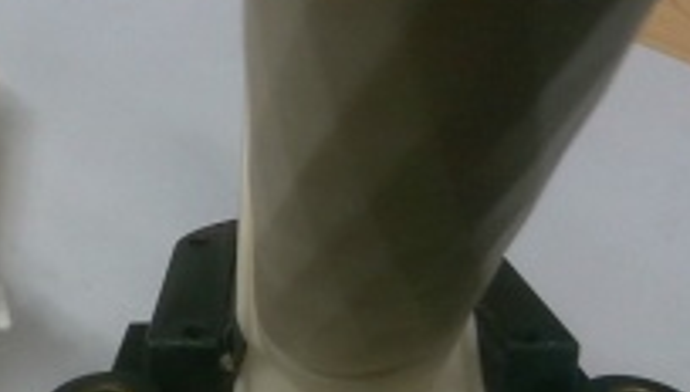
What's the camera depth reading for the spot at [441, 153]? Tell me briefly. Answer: 0.050 m from the camera.
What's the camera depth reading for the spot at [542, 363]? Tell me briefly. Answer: 0.082 m from the camera.
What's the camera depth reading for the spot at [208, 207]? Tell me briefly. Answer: 0.269 m from the camera.
